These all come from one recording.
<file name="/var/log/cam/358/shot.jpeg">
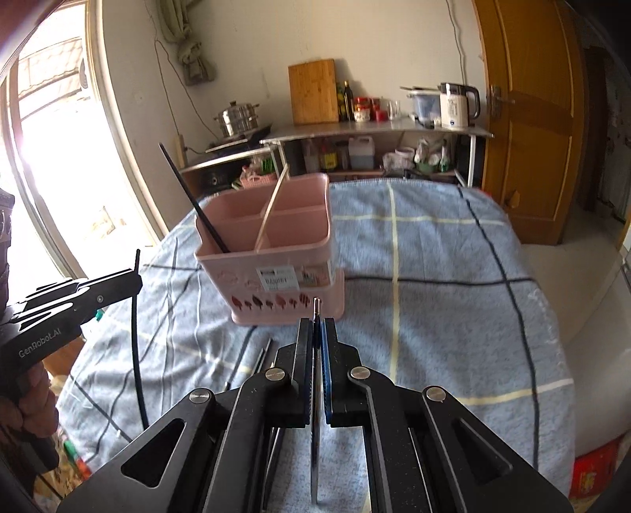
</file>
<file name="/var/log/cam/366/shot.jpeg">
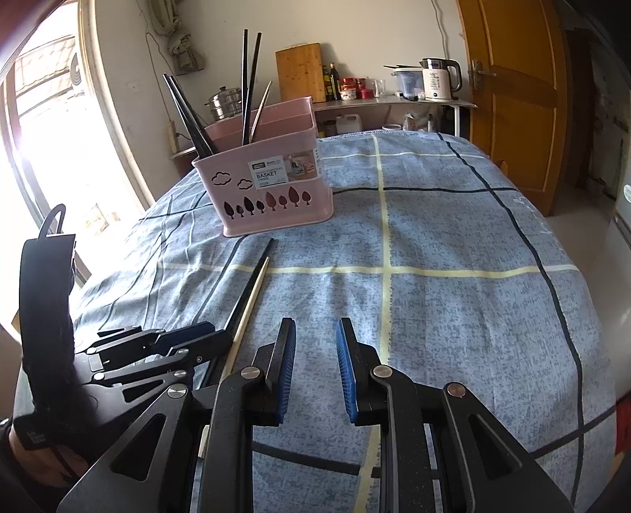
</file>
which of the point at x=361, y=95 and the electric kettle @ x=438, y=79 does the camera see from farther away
The point at x=361, y=95 is further.

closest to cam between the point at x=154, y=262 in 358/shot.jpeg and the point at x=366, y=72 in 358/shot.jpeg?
Pretty sure it's the point at x=154, y=262 in 358/shot.jpeg.

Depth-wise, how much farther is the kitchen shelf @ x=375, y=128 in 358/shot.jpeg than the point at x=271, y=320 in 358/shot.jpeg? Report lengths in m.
That's about 0.755 metres.

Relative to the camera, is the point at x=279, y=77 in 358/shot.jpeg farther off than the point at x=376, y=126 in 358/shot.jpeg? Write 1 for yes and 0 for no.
1

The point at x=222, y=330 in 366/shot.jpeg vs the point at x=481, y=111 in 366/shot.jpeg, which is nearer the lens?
Closer: the point at x=222, y=330 in 366/shot.jpeg

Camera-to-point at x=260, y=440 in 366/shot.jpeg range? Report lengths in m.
Around 0.123 metres.

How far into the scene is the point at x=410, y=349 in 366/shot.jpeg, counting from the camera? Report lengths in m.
It's 0.149 metres away.

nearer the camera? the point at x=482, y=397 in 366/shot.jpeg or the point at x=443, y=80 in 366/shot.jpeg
The point at x=482, y=397 in 366/shot.jpeg, I think.

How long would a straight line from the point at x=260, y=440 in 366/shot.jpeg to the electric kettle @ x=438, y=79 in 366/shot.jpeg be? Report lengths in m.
Close to 1.350 metres.

